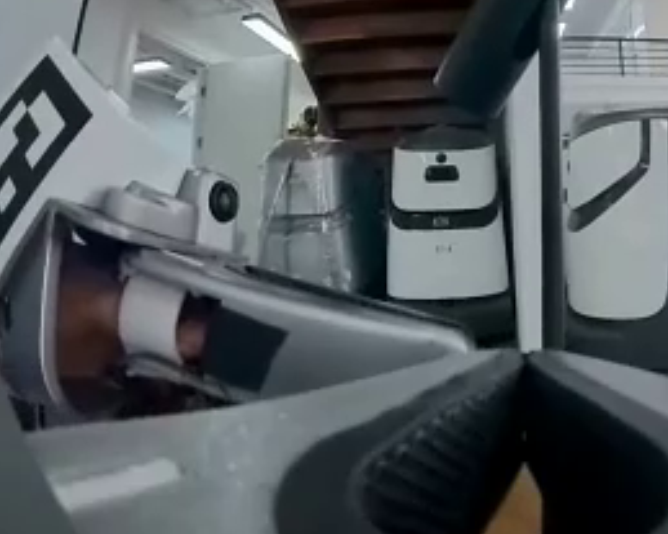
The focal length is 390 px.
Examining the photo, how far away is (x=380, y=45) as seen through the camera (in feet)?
7.90

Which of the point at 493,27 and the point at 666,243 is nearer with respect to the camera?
the point at 493,27

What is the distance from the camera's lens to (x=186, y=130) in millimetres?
4798

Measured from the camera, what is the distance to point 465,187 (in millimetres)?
1749

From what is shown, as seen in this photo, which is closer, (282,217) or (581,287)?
(581,287)

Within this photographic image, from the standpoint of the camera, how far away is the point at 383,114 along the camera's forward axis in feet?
9.63

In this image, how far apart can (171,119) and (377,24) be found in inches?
132.65

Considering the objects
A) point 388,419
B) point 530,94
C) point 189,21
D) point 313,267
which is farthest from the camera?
point 189,21

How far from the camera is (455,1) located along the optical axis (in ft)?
6.27

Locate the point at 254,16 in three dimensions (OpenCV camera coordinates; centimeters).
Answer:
(-84.9, -203.1, 314.2)

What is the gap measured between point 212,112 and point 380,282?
2.44 meters

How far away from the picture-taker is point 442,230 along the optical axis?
5.935 ft

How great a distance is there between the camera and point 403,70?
8.169 ft

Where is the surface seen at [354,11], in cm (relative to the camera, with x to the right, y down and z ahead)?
(0.7, -157.0, 221.7)

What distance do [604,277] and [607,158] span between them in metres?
0.47

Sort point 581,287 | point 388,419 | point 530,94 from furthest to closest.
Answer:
point 581,287
point 530,94
point 388,419

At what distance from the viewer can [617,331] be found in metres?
1.21

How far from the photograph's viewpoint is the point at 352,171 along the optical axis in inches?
88.42

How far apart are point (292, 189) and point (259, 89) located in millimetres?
1692

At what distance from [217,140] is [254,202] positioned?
68.5 cm

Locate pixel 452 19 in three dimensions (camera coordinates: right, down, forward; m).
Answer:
(0.610, -1.500, 2.016)

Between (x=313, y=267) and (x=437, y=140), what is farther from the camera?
(x=313, y=267)

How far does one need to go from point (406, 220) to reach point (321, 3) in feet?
4.72
